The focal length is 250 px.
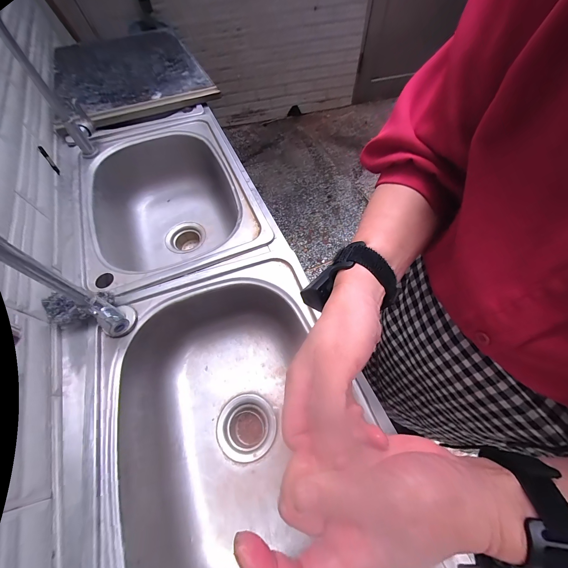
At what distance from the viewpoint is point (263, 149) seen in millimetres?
1873

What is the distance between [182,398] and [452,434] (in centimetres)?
45.8

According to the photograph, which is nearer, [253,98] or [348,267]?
[348,267]

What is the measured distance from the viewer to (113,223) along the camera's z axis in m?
0.610

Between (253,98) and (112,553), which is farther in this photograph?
(253,98)

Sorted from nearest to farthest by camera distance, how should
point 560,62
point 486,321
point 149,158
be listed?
point 560,62, point 486,321, point 149,158

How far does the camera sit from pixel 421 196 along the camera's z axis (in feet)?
0.811

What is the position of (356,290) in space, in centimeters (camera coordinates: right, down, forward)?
(6.0, 0.6, 21.1)

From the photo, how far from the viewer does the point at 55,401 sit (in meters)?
0.357

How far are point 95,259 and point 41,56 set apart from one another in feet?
3.106

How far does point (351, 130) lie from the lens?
184.4 centimetres

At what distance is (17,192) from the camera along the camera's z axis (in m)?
0.459

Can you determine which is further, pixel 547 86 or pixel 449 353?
pixel 449 353

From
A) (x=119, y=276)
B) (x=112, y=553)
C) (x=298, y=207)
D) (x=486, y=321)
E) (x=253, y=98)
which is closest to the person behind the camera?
(x=486, y=321)

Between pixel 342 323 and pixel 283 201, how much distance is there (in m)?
1.514

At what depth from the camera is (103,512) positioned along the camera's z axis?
0.296 meters

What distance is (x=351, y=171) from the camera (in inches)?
65.56

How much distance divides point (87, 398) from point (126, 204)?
49.8 centimetres

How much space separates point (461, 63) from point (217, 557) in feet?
2.106

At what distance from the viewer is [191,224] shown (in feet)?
2.388

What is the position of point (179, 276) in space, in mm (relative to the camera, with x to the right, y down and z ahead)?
(-184, -14, 446)

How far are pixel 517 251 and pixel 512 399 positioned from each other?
0.178 metres

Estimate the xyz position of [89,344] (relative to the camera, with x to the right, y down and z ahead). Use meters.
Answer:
(-0.301, 0.094, 0.392)
